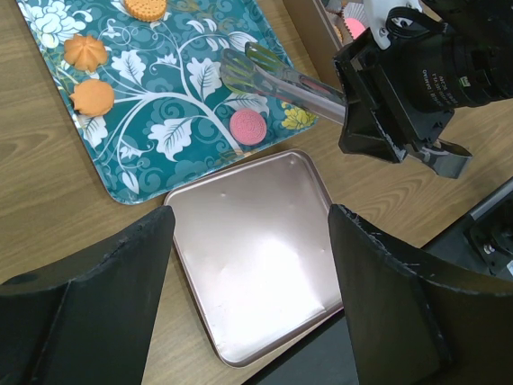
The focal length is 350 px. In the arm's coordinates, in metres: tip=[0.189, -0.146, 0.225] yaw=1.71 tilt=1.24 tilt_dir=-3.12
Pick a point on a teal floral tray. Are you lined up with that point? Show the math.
Teal floral tray: pixel (164, 137)
Going straight down, the gripper lands at: (179, 260)
Offset right in the image ~ -0.024 m
Offset up in the image ~ 0.126 m
Image right, in the arm's axes = (cos(yaw), sin(yaw)) = (cos(1.71), sin(1.71)) = (-0.139, 0.990)
Image up, in the arm's axes = (-sin(yaw), cos(yaw)) = (-0.990, -0.139)
Move = offset right * image right + offset up * image up = -0.024 * (-0.139, 0.990) + 0.126 * (-0.990, -0.139) = (-0.121, -0.041) m
New position = tip + move = (0.189, -0.146) + (-0.121, -0.041) = (0.068, -0.187) m
Length of the move = sqrt((-0.121)**2 + (-0.041)**2) = 0.128 m
Lined up (within 0.02 m)? 0.128 >= 0.02, so no
